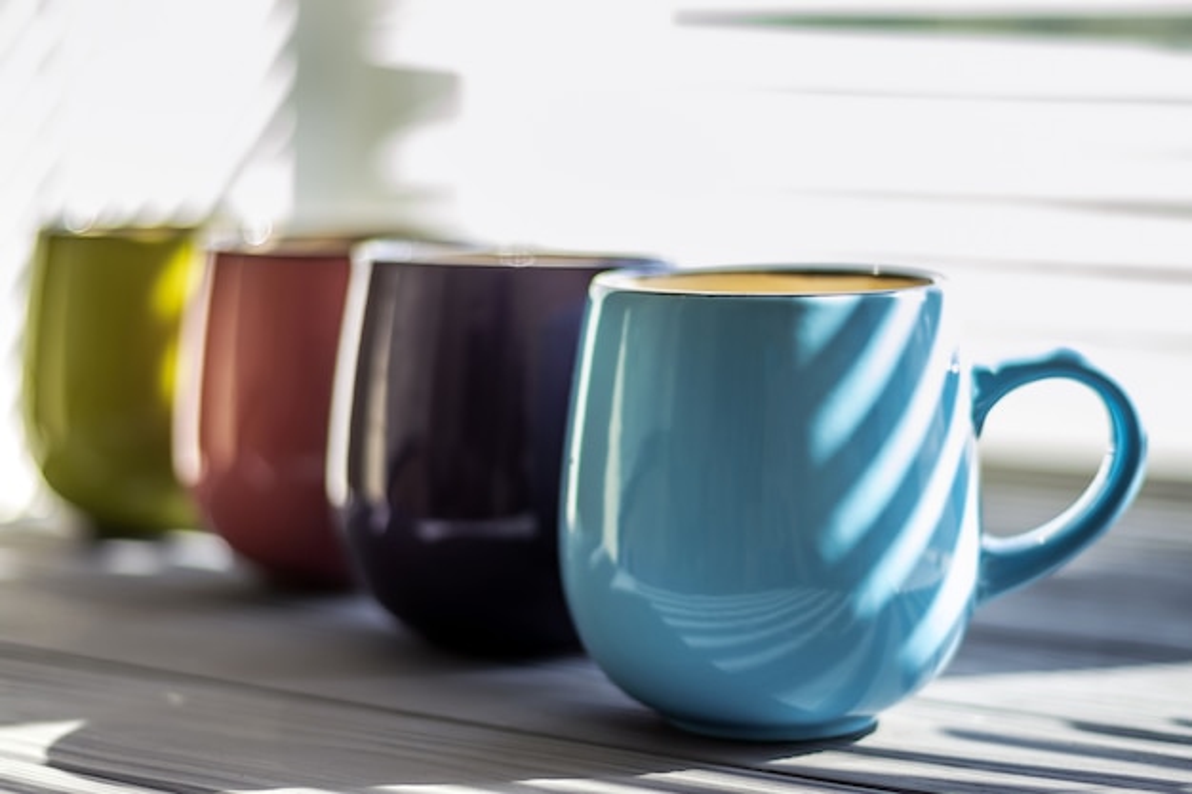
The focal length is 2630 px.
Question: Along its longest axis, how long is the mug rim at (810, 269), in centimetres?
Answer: Around 8.6 centimetres.

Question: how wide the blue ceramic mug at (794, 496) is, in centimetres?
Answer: Around 13.7 centimetres.

